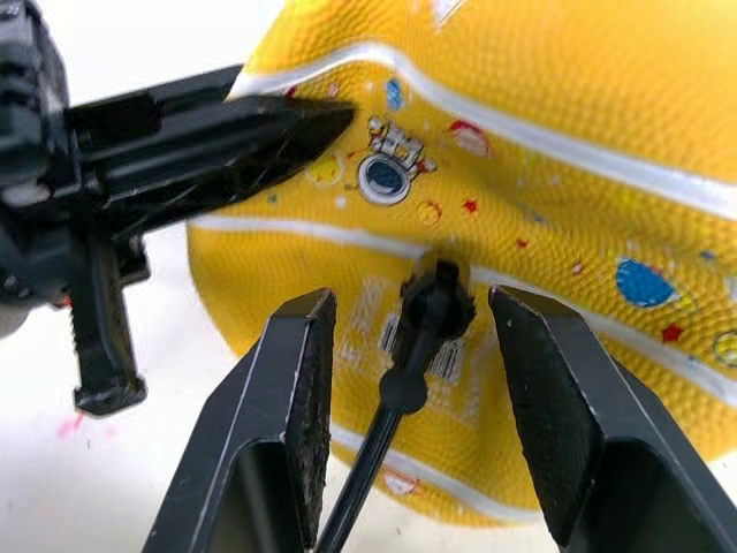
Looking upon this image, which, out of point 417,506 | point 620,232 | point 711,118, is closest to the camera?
point 711,118

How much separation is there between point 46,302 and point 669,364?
5.76 inches

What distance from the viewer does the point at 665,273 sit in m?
0.09

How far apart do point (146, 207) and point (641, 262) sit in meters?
0.12

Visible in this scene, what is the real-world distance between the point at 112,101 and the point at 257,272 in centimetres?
6.2

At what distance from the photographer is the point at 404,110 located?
4.57 inches

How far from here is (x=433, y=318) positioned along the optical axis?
94 mm

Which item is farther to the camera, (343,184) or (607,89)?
(343,184)

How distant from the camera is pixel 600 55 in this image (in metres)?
0.07

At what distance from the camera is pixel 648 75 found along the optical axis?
73 mm

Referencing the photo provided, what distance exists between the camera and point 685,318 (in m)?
0.09

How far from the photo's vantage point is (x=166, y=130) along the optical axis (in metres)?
0.11

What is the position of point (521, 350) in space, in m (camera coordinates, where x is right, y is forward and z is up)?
(0.029, 0.087, -0.015)

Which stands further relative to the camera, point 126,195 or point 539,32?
point 126,195

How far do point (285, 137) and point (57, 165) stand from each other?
52 millimetres

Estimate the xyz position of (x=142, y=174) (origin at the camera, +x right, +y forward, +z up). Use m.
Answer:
(-0.055, 0.110, 0.024)

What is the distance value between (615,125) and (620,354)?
0.174 ft

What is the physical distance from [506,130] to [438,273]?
0.105 ft

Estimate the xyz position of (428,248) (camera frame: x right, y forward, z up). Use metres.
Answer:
(0.018, 0.139, 0.008)

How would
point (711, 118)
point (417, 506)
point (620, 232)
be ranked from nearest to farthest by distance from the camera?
1. point (711, 118)
2. point (620, 232)
3. point (417, 506)

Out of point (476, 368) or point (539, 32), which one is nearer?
point (539, 32)

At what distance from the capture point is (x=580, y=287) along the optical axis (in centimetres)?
10.9

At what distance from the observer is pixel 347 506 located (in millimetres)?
101
